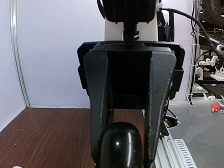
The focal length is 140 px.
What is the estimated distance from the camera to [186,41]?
2.106ft

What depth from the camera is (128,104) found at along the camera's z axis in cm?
14.1

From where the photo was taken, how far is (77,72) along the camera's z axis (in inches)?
29.08

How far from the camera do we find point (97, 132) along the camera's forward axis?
0.249 feet

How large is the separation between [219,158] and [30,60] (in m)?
1.017

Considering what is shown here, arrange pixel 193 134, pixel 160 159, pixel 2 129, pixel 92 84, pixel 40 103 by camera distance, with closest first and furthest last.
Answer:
pixel 92 84
pixel 160 159
pixel 193 134
pixel 2 129
pixel 40 103

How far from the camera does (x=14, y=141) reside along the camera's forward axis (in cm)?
46.7

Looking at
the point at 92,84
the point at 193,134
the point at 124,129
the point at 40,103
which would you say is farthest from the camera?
the point at 40,103

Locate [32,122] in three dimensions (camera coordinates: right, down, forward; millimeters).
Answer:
(-402, 188, 610)

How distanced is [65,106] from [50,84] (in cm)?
15.8

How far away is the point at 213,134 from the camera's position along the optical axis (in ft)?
1.429

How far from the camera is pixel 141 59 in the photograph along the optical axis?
0.108 m

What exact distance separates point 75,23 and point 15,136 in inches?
24.22

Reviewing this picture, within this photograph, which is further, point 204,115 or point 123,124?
point 204,115

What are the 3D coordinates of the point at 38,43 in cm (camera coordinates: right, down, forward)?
(-41.6, -23.3, 69.9)

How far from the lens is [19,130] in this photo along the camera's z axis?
1.770 ft

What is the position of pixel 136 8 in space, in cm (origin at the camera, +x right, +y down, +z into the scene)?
(1.6, -5.1, 8.4)

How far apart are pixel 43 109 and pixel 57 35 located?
1.389ft

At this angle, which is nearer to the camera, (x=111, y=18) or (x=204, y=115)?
(x=111, y=18)

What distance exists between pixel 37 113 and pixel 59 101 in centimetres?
15.3

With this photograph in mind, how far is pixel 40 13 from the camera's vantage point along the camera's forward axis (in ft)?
2.120

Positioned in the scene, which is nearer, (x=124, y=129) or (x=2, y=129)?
(x=124, y=129)

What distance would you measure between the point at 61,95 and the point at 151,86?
0.775 m
